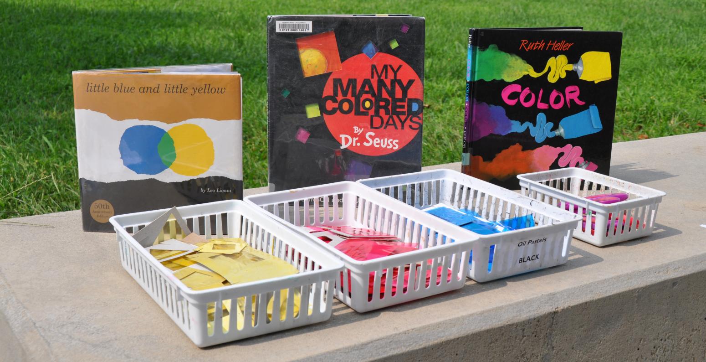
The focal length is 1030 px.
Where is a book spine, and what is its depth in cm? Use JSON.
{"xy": [468, 104], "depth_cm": 152.8}
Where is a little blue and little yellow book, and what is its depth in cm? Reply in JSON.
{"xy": [156, 138], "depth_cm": 134.9}
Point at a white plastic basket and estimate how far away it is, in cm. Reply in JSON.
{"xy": [258, 291], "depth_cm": 107.1}
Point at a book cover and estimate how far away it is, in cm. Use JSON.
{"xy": [343, 98], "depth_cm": 145.6}
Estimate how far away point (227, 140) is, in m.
1.352
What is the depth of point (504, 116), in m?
1.549
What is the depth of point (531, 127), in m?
1.567
